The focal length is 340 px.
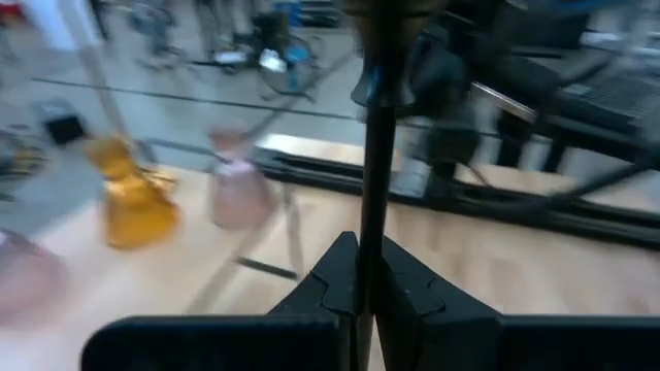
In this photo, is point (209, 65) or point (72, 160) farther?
point (209, 65)

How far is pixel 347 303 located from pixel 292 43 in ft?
11.751

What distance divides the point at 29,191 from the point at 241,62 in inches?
100.46

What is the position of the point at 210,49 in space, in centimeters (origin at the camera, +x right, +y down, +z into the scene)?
(-144.7, -164.4, 393.6)

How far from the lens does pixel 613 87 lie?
76.4 centimetres

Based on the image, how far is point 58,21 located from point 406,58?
6.013m

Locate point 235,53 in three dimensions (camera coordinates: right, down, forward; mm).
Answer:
(-1165, -1624, 3981)

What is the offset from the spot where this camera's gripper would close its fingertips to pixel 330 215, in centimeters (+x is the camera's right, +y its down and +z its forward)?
(-1.4, 2.7, 45.2)

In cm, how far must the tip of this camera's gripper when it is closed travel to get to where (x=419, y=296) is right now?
4.5

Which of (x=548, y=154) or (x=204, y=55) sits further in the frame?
(x=204, y=55)

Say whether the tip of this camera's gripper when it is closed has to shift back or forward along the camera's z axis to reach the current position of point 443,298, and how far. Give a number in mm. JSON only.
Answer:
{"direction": "back", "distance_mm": 45}

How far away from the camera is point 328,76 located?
3.846 metres

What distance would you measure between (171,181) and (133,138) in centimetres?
271.5

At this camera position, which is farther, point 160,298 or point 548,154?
point 548,154

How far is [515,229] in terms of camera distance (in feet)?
1.712

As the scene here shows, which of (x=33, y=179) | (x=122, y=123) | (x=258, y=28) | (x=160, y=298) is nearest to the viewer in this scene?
(x=160, y=298)

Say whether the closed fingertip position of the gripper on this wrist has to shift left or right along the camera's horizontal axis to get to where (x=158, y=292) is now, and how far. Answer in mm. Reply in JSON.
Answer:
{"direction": "left", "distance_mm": 148}

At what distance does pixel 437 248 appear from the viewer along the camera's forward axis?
19.43 inches

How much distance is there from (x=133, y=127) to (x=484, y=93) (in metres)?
3.177

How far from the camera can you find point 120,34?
205.39 inches

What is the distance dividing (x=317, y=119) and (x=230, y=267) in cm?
271.0

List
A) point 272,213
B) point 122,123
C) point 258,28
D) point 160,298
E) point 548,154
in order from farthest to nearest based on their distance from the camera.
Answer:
point 258,28
point 122,123
point 548,154
point 272,213
point 160,298

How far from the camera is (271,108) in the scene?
10.197ft

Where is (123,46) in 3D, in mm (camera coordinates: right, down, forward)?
(-3154, -2132, 4969)

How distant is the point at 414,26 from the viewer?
0.209 feet

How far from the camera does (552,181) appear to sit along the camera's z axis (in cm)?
60.7

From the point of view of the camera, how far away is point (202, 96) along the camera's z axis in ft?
11.143
